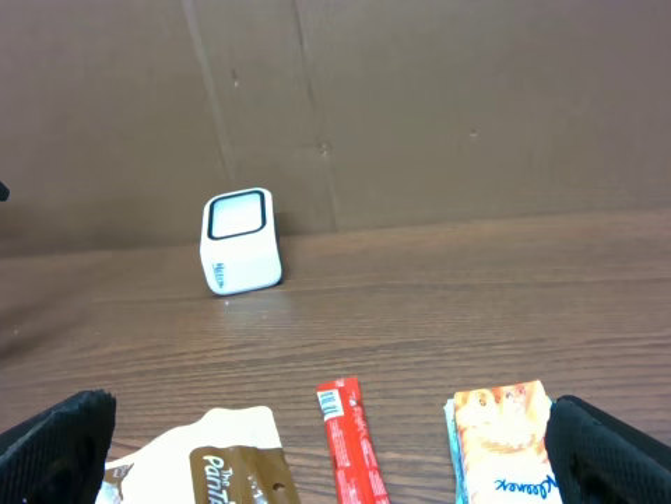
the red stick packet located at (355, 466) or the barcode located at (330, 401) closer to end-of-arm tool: the red stick packet
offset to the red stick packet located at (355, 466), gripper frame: right by 0.014m / down by 0.170m / forward by 0.130m
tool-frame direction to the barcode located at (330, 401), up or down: down
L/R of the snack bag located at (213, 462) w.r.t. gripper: left
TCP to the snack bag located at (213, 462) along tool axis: 0.132m
